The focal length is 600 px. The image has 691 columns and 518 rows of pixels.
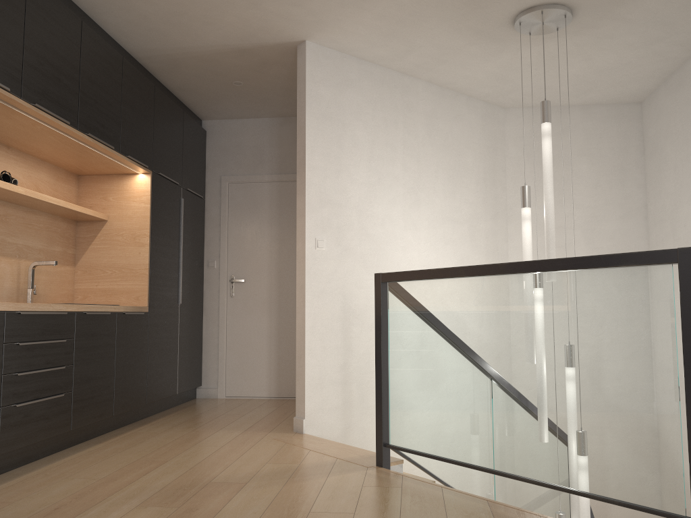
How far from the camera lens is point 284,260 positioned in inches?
224

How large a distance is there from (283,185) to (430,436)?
345 cm

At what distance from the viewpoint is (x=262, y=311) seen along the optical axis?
567cm

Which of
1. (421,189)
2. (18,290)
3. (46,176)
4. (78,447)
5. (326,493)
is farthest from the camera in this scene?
(421,189)

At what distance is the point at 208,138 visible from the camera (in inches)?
232

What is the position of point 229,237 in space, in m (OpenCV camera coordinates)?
(-1.12, -0.21, 5.78)

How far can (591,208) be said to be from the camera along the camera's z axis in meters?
5.43

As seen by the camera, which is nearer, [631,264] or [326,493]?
[631,264]

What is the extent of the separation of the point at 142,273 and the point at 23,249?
84cm

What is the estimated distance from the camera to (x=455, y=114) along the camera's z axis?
5.15 m

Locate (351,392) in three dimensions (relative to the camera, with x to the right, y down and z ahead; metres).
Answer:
(0.05, 0.94, 4.22)

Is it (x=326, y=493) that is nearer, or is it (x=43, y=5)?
(x=326, y=493)

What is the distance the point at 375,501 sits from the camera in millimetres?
2517

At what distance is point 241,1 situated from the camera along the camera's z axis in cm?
368

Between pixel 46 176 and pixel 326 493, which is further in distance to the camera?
pixel 46 176

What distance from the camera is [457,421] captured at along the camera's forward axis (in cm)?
273

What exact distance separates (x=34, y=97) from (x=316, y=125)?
1765mm

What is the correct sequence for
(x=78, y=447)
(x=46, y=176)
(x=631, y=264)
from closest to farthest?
(x=631, y=264)
(x=78, y=447)
(x=46, y=176)

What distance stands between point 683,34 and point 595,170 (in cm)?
153

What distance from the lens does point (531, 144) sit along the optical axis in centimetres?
554

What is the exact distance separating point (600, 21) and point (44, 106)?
137 inches

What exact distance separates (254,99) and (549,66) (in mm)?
2502

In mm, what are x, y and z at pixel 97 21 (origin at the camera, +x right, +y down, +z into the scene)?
(-1625, -1554, 3921)
